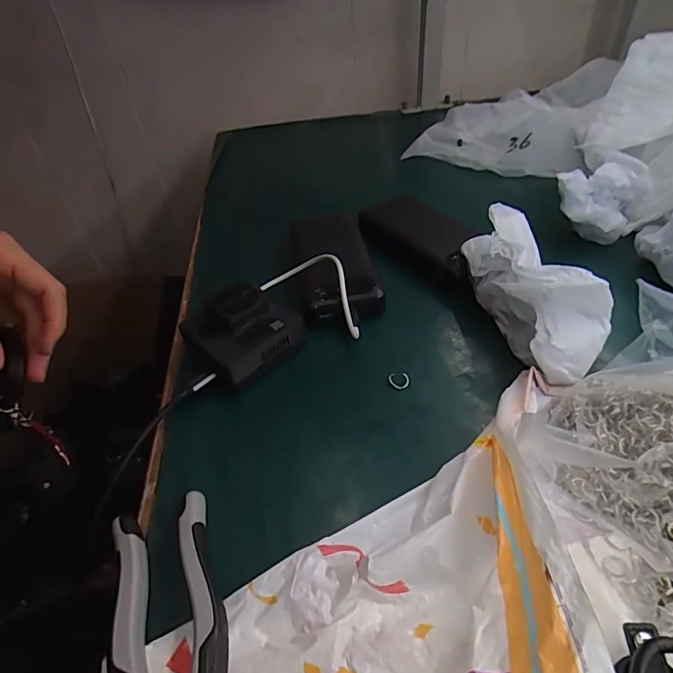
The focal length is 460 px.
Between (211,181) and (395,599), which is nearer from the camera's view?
(395,599)

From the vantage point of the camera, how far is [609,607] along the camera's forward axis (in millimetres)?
230

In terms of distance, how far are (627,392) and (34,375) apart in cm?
38.6

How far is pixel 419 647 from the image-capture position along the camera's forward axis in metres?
0.22

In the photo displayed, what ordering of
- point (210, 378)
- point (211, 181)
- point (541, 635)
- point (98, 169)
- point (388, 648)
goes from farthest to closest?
point (98, 169)
point (211, 181)
point (210, 378)
point (388, 648)
point (541, 635)

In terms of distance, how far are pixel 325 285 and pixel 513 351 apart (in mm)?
166

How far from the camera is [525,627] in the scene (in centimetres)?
19.5

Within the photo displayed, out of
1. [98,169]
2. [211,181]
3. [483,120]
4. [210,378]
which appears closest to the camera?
[210,378]

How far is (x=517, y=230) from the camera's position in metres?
0.36

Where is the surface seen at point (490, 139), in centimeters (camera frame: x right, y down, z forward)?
(20.5, -26.2, 61.0)

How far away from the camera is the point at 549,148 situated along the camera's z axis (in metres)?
0.57

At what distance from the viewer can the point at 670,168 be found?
42.8 cm

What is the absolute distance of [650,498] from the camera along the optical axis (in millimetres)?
257

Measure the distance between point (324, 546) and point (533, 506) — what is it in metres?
0.12

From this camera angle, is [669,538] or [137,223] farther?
[137,223]

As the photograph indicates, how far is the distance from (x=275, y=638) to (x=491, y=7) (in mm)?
946

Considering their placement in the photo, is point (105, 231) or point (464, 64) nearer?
point (464, 64)

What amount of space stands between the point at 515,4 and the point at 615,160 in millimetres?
563

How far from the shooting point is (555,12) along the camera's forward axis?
0.88 m

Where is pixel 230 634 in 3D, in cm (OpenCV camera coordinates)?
(-5.5, 15.4, 23.5)

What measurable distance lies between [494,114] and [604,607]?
60.3 cm

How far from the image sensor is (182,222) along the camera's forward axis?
97.1 cm

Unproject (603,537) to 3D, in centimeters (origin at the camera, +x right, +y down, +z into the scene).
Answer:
(14.9, 11.2, 25.5)
